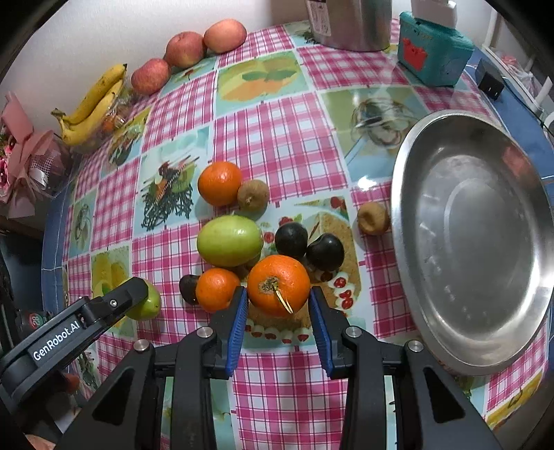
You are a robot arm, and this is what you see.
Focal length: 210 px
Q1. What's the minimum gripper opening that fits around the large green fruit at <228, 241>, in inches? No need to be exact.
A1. Around 2 inches across.

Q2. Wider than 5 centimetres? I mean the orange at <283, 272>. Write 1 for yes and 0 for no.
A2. 0

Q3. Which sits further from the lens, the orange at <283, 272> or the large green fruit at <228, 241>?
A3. The more distant is the large green fruit.

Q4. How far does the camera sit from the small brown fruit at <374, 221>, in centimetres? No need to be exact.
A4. Maybe 14 centimetres.

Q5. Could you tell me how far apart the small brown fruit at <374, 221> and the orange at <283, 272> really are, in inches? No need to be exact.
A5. ~3 inches

